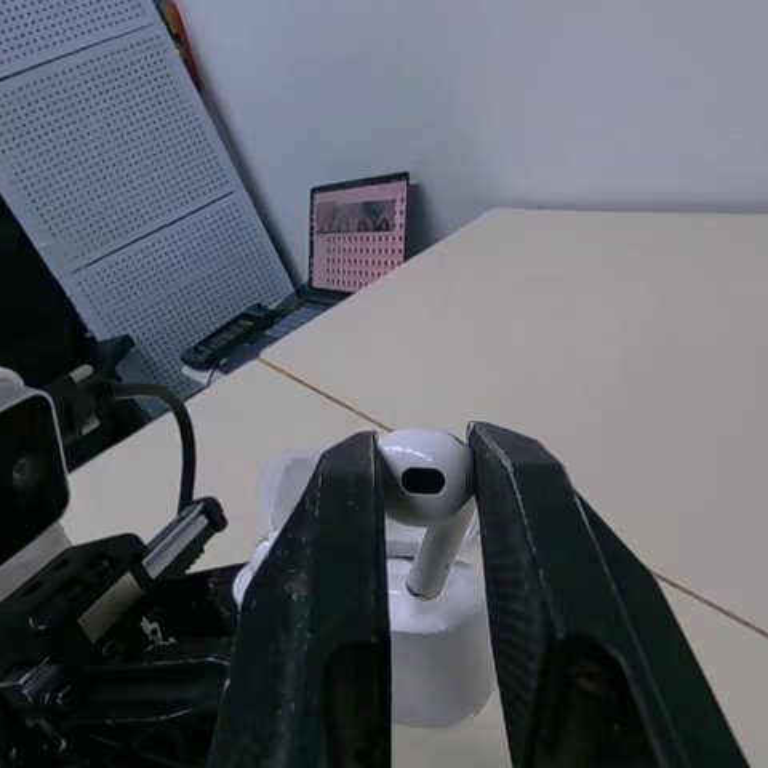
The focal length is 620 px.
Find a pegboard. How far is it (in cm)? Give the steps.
Position in the image: (84, 176)
Edges: (13, 210), (192, 84)
Span in pixels = √((192 − 13)² + (210 − 84)²) = 219 px
Actual span ≈ 44.5 cm
Depth = focal length × actual span ÷ span in pixels = 620 × 44.5 ÷ 219 = 126.0 cm
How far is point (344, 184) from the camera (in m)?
1.089
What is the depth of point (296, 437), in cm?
53.6
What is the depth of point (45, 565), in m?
0.172
